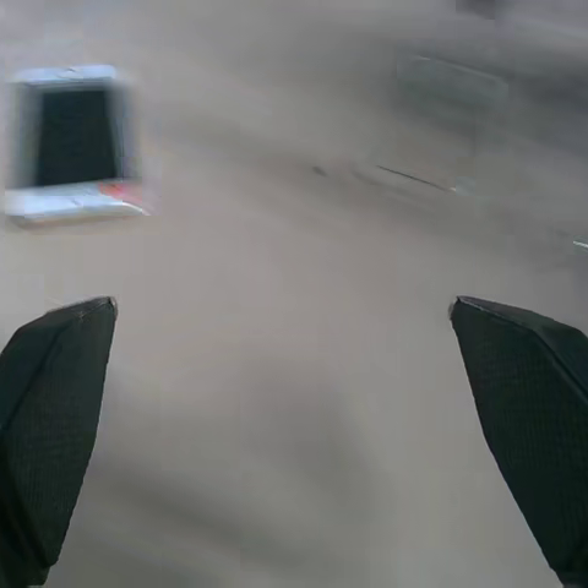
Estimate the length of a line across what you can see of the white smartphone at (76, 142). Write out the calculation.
Real span ≈ 5.6 cm
Edge pixels: (12, 147), (132, 138)
Apparent span = √((132 − 12)² + (147 − 138)²) = 120 px
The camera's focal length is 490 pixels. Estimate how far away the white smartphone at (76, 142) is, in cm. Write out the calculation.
Depth = focal length × real span ÷ apparent span = 490 × 5.6 ÷ 120 = 22.9 cm
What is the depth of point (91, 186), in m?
0.213
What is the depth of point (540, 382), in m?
0.071
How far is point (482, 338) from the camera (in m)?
0.090
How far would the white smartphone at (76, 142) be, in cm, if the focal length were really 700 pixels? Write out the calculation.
Depth = focal length × real span ÷ apparent span = 700 × 5.6 ÷ 120 = 32.7 cm
